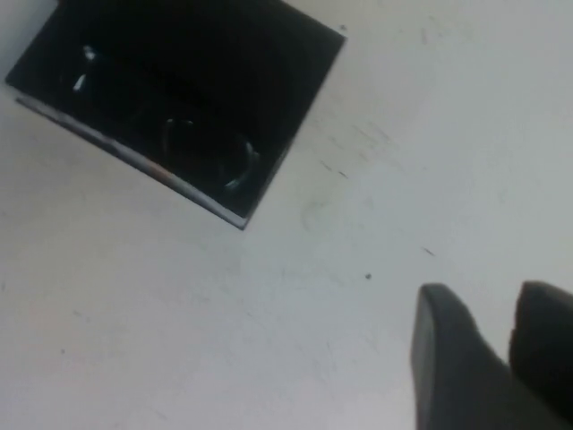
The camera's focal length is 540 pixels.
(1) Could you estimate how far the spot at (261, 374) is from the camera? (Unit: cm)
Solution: Depth: 35.1 cm.
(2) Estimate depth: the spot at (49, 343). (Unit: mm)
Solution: It's about 338 mm away.
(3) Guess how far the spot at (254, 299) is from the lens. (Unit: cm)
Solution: About 36.0 cm from the camera.
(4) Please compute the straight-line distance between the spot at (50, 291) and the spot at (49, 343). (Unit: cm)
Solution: I get 3.2 cm.
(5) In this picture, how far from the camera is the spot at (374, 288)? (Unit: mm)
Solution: Somewhere near 372 mm.
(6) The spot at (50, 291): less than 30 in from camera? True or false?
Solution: true
